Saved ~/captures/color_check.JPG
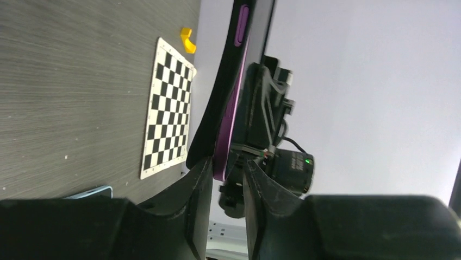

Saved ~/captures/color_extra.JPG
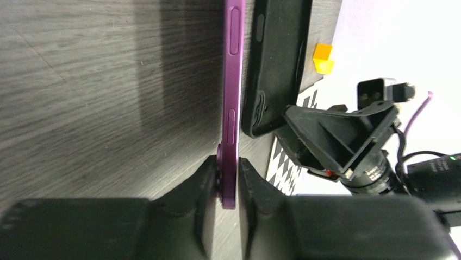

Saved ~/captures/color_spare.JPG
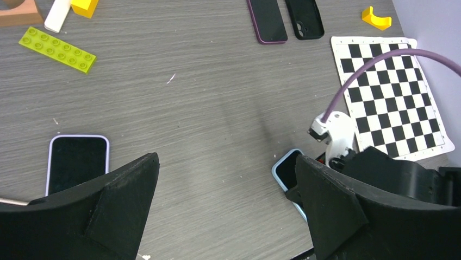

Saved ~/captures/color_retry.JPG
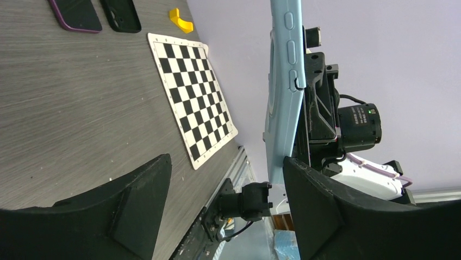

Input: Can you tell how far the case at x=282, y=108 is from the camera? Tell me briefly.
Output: 0.126 meters or so.
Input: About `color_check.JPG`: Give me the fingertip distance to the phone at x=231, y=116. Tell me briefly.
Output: It measures 0.029 meters.
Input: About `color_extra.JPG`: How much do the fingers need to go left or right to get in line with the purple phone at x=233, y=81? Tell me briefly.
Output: My estimate is 0.004 meters to the right.
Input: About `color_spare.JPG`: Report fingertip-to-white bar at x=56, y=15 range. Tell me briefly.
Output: The gap is 0.394 meters.
